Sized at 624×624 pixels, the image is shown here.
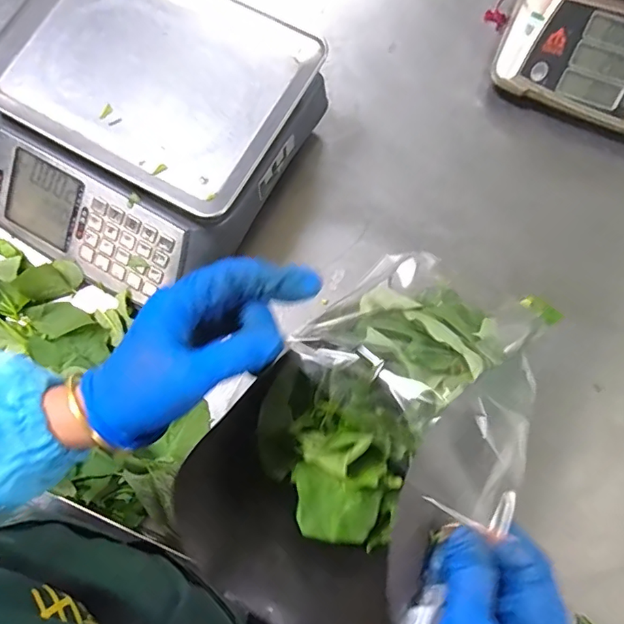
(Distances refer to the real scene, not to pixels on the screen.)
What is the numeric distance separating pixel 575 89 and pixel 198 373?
0.624 metres

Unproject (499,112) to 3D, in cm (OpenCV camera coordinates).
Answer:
(23.4, -25.1, 69.7)

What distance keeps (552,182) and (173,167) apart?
1.525ft

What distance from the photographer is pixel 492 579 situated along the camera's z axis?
0.834ft

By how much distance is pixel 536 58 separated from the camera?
2.161 ft

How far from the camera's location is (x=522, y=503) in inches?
22.80

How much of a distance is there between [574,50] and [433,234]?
262mm

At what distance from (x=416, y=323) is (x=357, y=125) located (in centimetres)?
42.0

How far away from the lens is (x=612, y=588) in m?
0.570

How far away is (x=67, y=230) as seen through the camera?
564mm

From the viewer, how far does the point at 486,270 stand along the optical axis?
647 mm

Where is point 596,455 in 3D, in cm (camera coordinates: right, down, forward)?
(31.6, 16.4, 59.4)

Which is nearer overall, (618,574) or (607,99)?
(618,574)

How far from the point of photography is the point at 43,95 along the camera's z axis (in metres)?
0.539

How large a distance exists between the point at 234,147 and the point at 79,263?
0.231 metres

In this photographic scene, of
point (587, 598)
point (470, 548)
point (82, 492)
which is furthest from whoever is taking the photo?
point (587, 598)

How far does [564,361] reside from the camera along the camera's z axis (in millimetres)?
624

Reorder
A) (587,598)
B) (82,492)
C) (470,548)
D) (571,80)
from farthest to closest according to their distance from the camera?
(571,80)
(587,598)
(82,492)
(470,548)

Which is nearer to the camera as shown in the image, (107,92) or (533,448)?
(107,92)

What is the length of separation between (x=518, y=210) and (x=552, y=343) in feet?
0.562

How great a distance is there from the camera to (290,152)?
59.8 centimetres

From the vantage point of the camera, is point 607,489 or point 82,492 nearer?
point 82,492

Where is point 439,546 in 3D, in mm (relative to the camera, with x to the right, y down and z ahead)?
(69, 128, 274)
